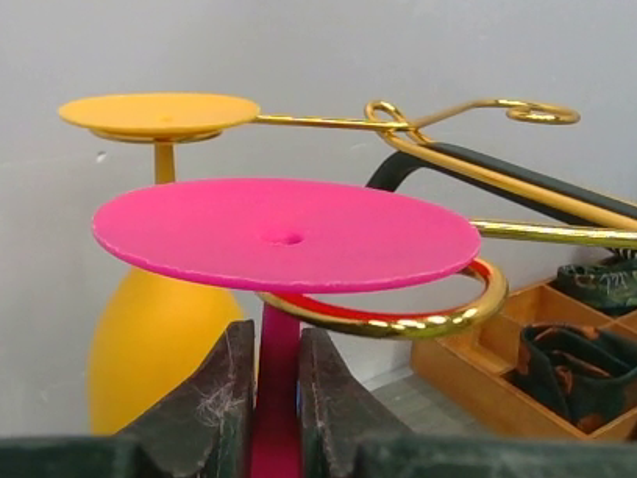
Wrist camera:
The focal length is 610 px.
**Range to the spot at (60, 13)? Use a full sentence.**
The spot at (60, 13) appears at a camera distance of 31.7 centimeters.

**Estimate how far from the lens the spot at (64, 281) is. Use a full sentence.**
The camera is separated from the spot at (64, 281) by 36.9 centimeters.

**Does the spot at (467, 25) or the spot at (384, 278) sit farther from the camera? Use a full sentence.**
Comparing how far the spot at (467, 25) and the spot at (384, 278) are from the camera, the farther is the spot at (467, 25).

**Compute the depth of the spot at (16, 338) in camera coordinates. Use a full sentence.**
From the viewpoint of this photo, the spot at (16, 338) is 36.2 centimeters away.

**Along the viewing direction, how far away is the spot at (3, 244)? Use a full sentence.**
From the viewpoint of this photo, the spot at (3, 244) is 33.9 centimeters away.

